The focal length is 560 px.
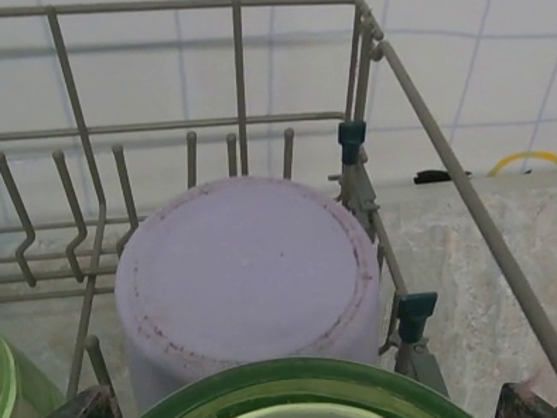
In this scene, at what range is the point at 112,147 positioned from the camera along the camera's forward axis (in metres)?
0.397

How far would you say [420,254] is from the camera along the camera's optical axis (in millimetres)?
369

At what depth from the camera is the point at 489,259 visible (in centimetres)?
36.6

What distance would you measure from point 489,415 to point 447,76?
0.360 metres

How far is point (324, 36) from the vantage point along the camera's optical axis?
36.8cm

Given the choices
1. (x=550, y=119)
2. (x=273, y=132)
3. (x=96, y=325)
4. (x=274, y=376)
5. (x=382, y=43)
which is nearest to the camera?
(x=274, y=376)

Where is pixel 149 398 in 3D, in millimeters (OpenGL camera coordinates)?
(-28, -41, -118)

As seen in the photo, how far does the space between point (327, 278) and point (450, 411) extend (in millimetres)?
48

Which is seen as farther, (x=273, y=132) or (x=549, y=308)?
(x=273, y=132)

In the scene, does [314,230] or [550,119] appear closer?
[314,230]

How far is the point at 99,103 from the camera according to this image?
14.78 inches

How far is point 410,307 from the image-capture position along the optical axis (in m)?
0.180

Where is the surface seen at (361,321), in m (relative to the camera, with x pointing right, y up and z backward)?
(0.018, -0.024, -0.117)

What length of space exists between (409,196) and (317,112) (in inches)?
4.01

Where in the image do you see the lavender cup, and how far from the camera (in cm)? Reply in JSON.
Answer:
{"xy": [245, 264], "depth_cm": 12.5}

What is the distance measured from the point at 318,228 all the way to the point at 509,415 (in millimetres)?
62

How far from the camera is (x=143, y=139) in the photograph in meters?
0.396

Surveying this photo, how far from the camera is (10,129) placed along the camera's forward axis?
1.238 ft
